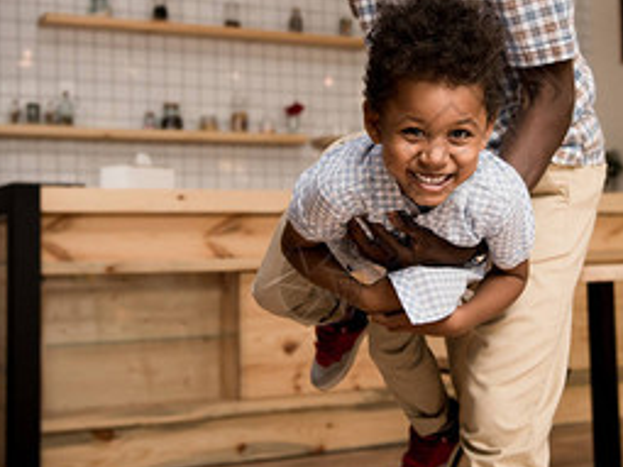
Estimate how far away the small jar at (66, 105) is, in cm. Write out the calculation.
Endpoints: (65, 89), (64, 125)
True size ≈ 18.4 cm
Size in pixels = √((65 − 64)² + (125 − 89)²) = 36 px
Focal length ≈ 1040 px
Depth = focal length × true size ÷ size in pixels = 1040 × 18.4 ÷ 36 = 531.6 cm
